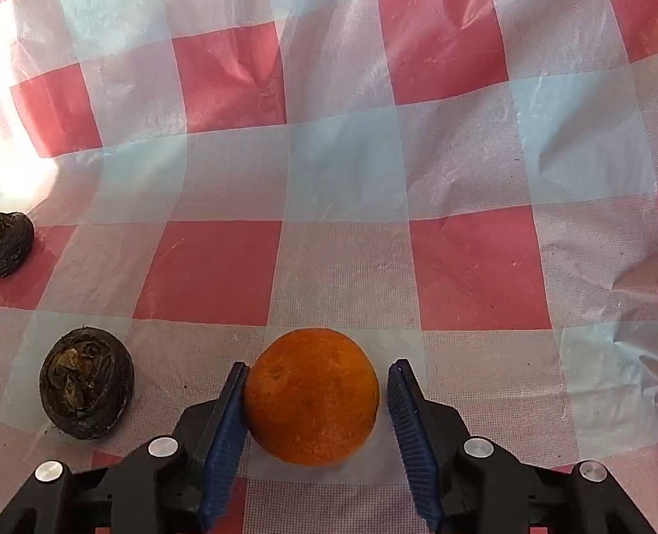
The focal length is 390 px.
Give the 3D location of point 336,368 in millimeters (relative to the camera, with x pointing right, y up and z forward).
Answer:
(2, -26, 97)

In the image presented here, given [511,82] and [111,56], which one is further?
[111,56]

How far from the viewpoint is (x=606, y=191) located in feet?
0.409

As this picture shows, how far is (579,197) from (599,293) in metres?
0.040

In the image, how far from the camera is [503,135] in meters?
0.149

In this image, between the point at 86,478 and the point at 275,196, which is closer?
the point at 86,478

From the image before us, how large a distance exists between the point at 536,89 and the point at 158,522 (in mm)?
187

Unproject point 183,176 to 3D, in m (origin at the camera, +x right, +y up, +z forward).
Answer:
(-0.076, 0.048, 0.193)

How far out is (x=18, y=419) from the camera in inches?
4.38

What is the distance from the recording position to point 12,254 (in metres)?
0.152

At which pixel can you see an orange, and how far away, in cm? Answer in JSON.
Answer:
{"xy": [313, 395], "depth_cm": 9.4}

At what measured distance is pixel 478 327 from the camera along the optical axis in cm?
14.0

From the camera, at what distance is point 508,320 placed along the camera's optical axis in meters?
0.142

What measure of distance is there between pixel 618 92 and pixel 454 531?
159mm

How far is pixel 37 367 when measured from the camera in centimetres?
12.7

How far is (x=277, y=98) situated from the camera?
183 mm

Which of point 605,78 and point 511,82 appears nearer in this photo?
point 605,78

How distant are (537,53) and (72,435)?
0.230m
